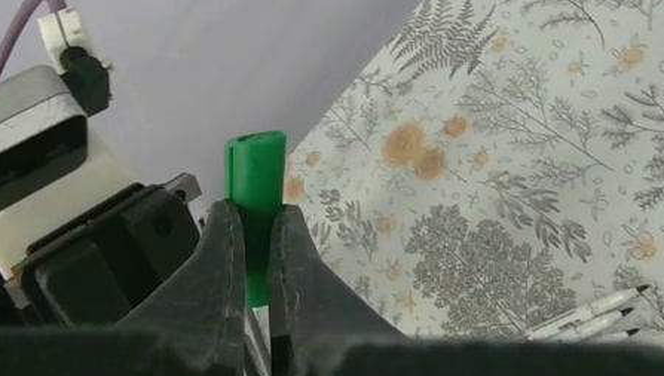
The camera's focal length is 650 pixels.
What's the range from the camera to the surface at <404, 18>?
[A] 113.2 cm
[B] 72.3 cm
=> B
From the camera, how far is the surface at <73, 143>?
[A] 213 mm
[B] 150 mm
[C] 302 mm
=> A
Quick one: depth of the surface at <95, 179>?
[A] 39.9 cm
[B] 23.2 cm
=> B
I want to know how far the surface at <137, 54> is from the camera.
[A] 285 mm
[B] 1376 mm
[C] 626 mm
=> C
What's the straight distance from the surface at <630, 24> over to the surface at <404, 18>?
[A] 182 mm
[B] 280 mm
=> B
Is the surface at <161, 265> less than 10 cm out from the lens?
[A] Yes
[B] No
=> B
